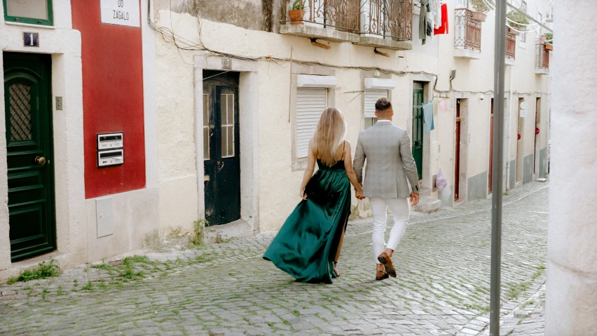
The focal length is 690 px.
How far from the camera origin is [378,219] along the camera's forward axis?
265 inches

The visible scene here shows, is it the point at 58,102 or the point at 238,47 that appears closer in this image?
the point at 58,102

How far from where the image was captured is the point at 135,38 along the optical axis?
7.89 m

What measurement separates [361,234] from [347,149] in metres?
4.50

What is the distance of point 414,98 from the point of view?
15570 millimetres

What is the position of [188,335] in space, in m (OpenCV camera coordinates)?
(-0.75, 1.14, 4.68)

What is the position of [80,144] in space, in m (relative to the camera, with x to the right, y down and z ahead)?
(-2.28, -0.25, 7.17)

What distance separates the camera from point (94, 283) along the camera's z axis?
263 inches

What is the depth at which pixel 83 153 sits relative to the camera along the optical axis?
7215 mm

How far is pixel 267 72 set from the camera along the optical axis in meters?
10.3

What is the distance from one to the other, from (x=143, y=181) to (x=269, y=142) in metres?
2.76

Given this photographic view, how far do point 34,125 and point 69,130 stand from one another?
332 mm

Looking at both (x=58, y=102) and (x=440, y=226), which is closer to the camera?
(x=58, y=102)

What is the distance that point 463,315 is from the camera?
577 cm

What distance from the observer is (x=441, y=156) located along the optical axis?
16844 mm

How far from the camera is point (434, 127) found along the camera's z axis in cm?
1617

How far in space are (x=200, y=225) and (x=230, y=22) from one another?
2.87m

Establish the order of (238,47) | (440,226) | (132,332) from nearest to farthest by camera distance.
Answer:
(132,332)
(238,47)
(440,226)

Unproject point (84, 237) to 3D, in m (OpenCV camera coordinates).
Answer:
(-2.27, 0.73, 7.26)

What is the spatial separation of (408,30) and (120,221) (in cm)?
839

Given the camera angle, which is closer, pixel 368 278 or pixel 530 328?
pixel 530 328

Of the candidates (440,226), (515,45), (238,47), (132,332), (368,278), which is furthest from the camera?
(515,45)

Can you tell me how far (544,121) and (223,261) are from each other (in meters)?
23.9
